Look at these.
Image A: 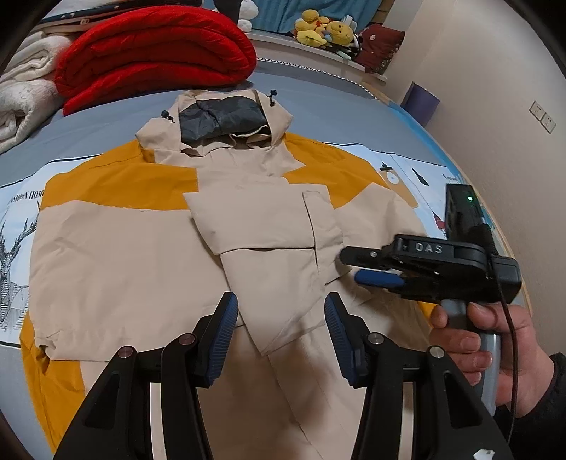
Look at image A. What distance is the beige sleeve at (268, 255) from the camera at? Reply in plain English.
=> Around 20.5 cm.
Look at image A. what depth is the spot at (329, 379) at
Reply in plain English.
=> That's 17.6 cm.
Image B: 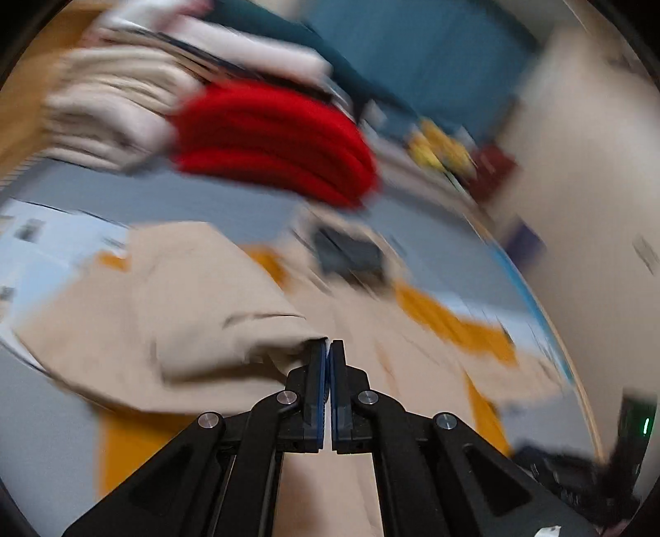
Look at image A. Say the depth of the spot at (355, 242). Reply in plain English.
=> Close to 26.6 cm.
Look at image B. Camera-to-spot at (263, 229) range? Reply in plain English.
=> Approximately 50.7 cm.
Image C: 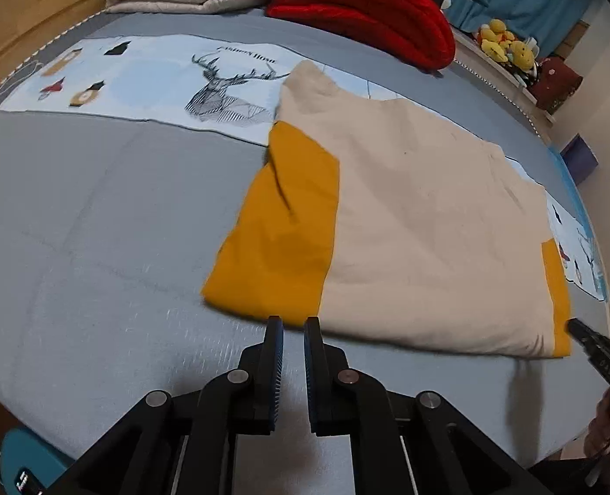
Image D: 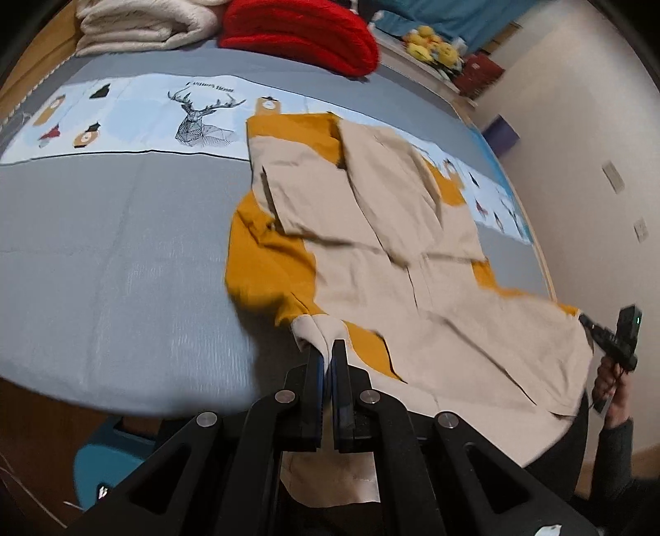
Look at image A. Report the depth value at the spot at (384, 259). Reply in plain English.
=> That's 17.1 cm.
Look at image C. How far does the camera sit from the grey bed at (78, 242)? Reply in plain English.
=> Approximately 19.1 cm.
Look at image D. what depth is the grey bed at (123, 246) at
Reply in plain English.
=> I'd say 24.5 cm.
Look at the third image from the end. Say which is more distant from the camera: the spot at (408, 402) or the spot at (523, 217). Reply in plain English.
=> That's the spot at (523, 217).
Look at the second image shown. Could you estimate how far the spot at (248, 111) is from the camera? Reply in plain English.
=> It's roughly 46.1 cm from the lens.
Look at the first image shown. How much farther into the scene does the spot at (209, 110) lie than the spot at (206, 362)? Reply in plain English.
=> Depth difference is 24.0 cm.
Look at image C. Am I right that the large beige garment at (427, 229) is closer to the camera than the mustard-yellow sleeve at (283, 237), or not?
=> no
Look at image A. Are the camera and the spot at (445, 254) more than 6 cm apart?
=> yes
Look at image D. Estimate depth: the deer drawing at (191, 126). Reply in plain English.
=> It's about 35.2 cm away.
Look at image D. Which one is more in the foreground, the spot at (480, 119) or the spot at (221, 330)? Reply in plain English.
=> Pretty sure it's the spot at (221, 330).
